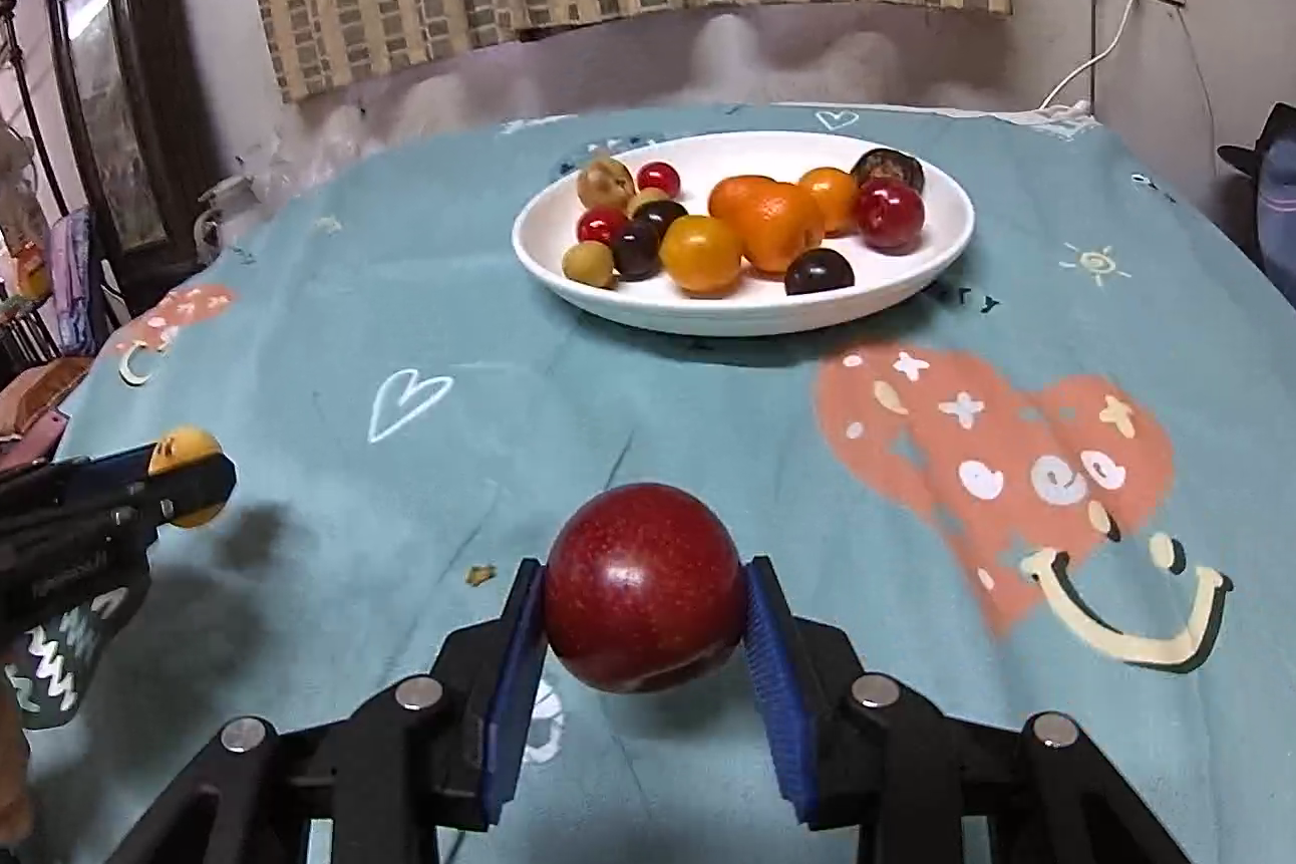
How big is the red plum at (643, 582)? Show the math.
Physical size ≈ 3.9 cm
Edge pixels: (635, 484), (652, 690)
Apparent size = √((652 − 635)² + (690 − 484)²) = 207 px
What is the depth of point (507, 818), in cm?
12.9
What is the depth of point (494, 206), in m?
0.45
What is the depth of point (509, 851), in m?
0.12
